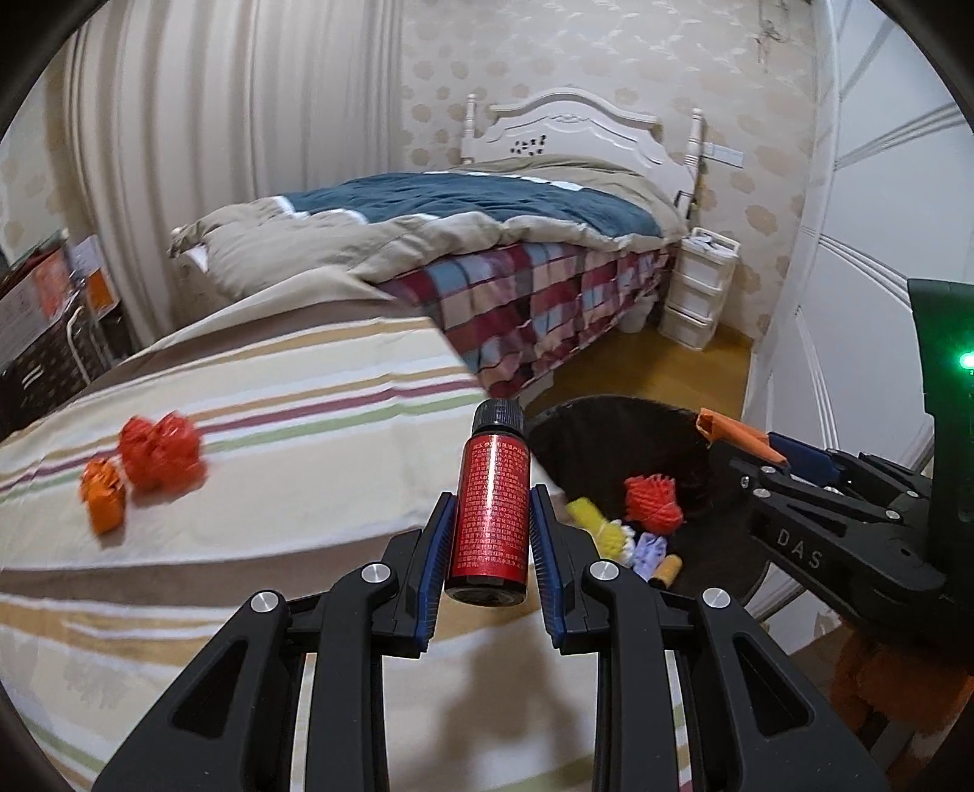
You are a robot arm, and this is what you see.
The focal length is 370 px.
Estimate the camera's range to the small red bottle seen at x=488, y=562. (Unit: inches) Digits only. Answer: 3.6
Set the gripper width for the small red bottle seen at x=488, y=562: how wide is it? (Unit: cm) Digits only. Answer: 2.1
